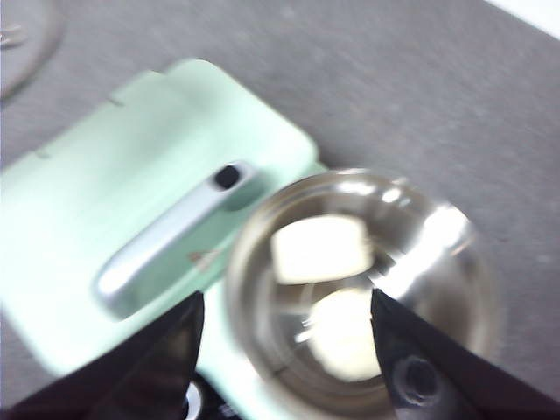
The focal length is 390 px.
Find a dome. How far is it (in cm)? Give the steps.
Location: (341, 332)
Edges: (331, 294), (341, 379)
Size in pixels = √((341 − 331)² + (379 − 294)²) = 86 px
True size ≈ 4.9 cm
Distance = focal length × true size / size in pixels = 390 × 4.9 / 86 = 22.2 cm
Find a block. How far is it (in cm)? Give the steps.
Location: (319, 248)
Edges: (271, 255), (370, 242)
Size in pixels = √((370 − 271)² + (255 − 242)²) = 100 px
True size ≈ 6.8 cm
Distance = focal length × true size / size in pixels = 390 × 6.8 / 100 = 26.5 cm
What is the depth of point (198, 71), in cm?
36.0
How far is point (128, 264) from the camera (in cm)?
24.4
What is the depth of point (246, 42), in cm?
49.5
